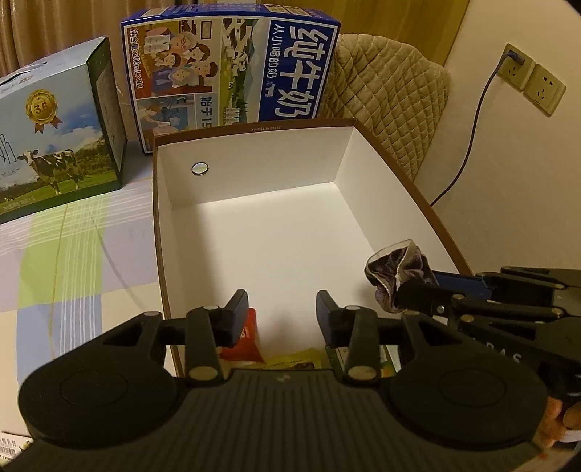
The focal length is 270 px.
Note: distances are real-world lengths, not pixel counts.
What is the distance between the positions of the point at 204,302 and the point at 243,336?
62 millimetres

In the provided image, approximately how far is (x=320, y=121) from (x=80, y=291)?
35.5cm

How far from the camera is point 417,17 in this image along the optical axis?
38.4 centimetres

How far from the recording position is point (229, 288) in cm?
28.8

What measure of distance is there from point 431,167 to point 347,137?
48.8 cm

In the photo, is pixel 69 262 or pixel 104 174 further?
pixel 104 174

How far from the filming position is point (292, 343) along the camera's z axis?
0.861ft

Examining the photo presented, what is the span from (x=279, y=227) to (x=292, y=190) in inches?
2.71

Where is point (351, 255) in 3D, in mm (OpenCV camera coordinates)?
(85, 32, 337)

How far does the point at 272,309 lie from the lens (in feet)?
0.92

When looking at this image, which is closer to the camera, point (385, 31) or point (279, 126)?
point (279, 126)

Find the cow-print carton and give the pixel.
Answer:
[55, 134]

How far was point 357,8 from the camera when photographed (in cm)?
35.0

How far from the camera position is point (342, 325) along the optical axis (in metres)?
0.10

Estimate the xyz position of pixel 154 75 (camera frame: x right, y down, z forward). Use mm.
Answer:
(-169, -203, 282)

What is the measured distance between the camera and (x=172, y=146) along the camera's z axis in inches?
10.10

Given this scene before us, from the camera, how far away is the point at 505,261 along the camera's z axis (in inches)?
20.20

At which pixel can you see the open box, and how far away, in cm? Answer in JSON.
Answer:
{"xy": [251, 153], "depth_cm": 30.7}

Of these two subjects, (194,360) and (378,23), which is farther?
(378,23)
